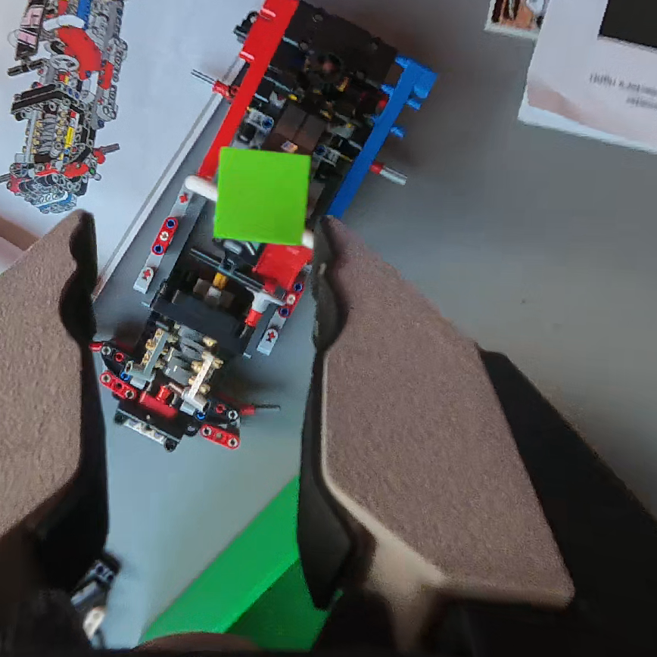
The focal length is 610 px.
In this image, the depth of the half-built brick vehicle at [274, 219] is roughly 16.8 centimetres.
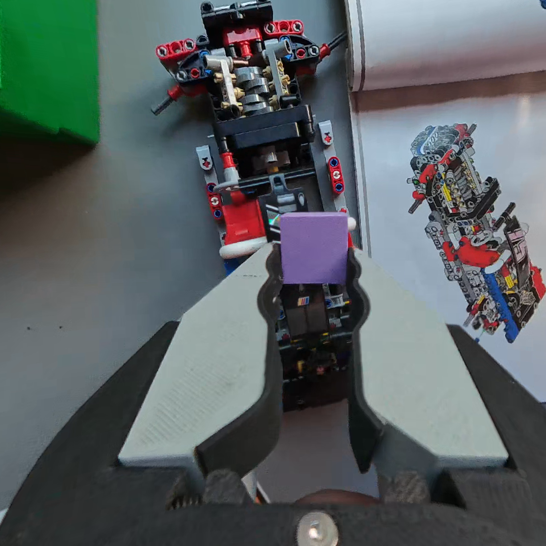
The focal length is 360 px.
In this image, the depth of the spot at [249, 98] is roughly 21.7 centimetres.
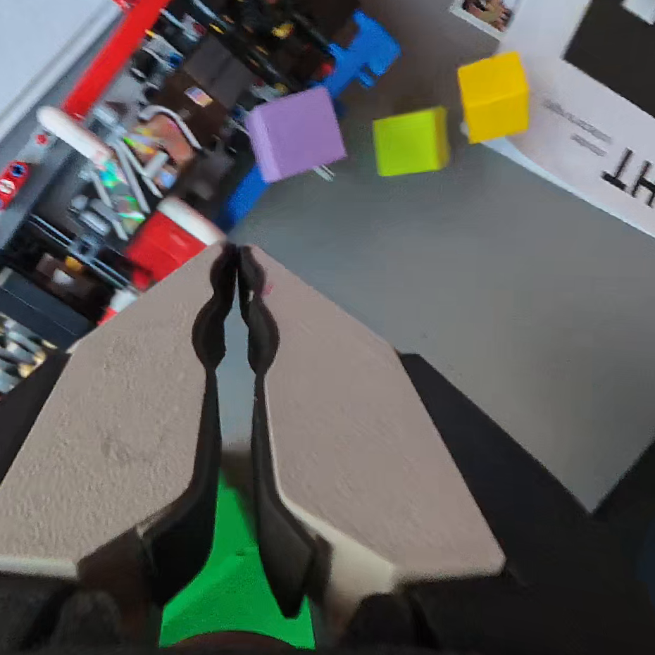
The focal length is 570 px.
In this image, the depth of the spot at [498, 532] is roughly 7.3 centimetres.
